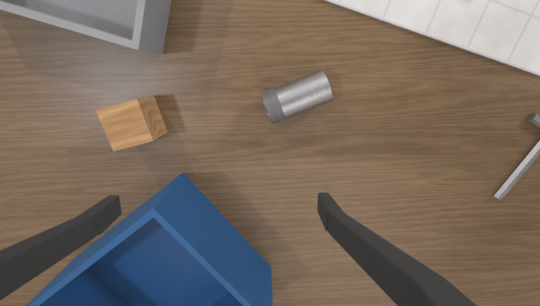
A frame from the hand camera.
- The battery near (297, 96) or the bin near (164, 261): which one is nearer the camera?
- the battery
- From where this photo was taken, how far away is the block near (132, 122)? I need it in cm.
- 20.1 cm
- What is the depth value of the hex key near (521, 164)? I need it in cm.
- 24.5 cm
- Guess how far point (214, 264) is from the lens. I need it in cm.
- 19.8 cm
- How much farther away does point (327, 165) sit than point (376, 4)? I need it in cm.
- 3.8 cm
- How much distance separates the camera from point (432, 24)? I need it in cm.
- 21.4 cm
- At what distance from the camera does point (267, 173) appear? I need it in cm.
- 24.8 cm
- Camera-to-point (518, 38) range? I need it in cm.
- 21.8 cm
